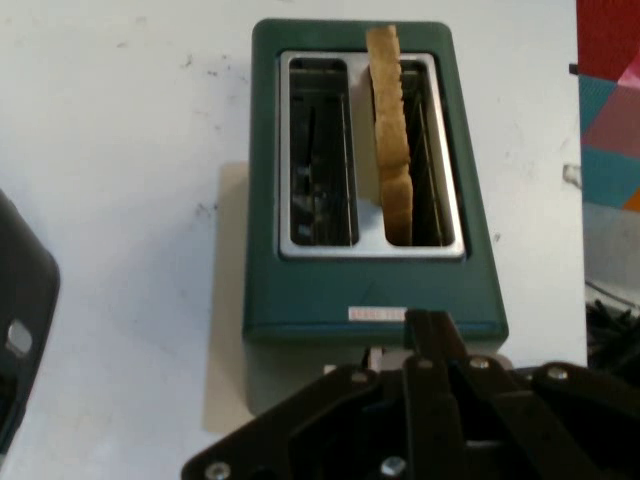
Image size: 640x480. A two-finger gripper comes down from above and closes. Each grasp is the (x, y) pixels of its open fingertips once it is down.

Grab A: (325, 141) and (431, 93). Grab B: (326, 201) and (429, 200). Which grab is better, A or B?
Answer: A

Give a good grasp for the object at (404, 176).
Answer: [[344, 119], [412, 115]]

